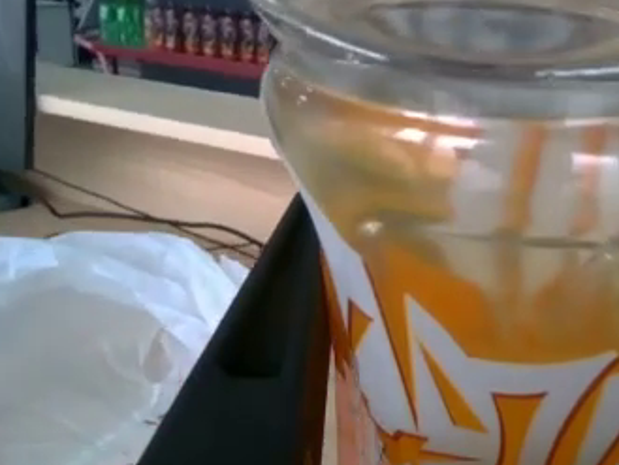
Verify: point x=27, y=230 has smaller depth from the camera than point x=221, y=21. Answer yes or no.
yes
Verify: point x=226, y=142 has smaller depth from the camera than point x=254, y=59. Answer yes or no.
yes
Verify: point x=85, y=185 has smaller depth from the camera than point x=175, y=296. Answer yes or no.
no
